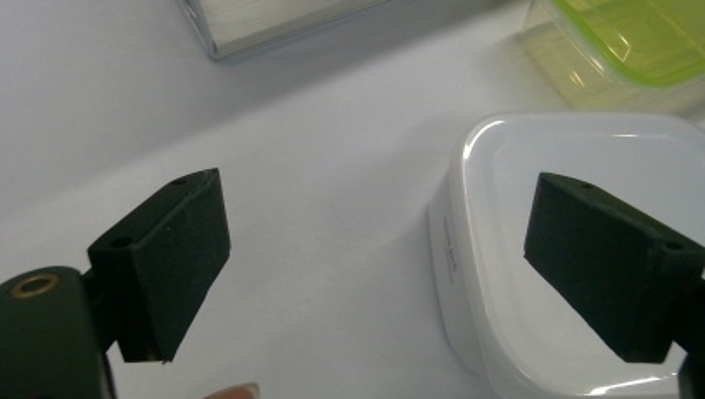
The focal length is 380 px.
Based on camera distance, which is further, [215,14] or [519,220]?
[215,14]

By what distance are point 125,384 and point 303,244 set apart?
0.331 feet

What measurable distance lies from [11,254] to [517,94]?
303mm

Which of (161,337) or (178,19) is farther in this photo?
(178,19)

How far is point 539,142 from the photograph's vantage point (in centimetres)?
15.6

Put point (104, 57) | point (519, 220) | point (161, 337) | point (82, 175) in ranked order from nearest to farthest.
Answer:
point (161, 337) < point (519, 220) < point (82, 175) < point (104, 57)

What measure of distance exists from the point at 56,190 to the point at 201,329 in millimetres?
111

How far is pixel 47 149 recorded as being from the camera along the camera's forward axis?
208mm

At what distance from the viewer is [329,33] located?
25.8cm

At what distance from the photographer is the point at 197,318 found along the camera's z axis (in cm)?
17.9

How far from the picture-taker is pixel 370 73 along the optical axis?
24.7 centimetres

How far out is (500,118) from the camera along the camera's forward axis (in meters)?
0.16

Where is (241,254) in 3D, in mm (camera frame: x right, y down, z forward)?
(-57, 28, 193)

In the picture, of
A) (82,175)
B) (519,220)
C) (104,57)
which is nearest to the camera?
(519,220)

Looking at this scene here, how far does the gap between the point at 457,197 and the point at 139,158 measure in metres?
0.17

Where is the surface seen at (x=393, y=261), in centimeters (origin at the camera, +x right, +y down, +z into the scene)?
(2.1, 3.3, 19.8)

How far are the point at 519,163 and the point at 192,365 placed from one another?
168 millimetres

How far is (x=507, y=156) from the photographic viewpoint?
0.15m

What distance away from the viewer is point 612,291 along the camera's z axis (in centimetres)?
7.7

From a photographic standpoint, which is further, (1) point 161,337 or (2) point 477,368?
(2) point 477,368

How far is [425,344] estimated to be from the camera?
0.18 meters

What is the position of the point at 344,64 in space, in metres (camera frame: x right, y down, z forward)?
(-0.005, -0.089, 0.248)

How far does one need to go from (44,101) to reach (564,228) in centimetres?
27.5
